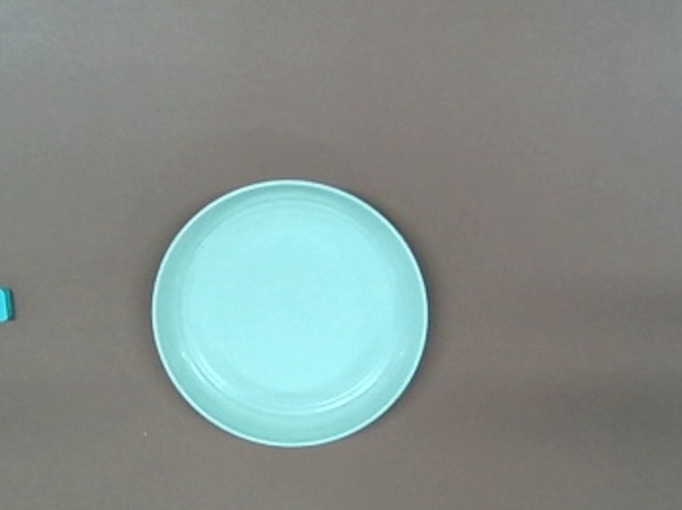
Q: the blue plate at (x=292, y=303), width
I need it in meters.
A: I'd say 0.198 meters.
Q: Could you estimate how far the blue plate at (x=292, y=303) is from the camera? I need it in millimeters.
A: Looks like 567 millimeters.
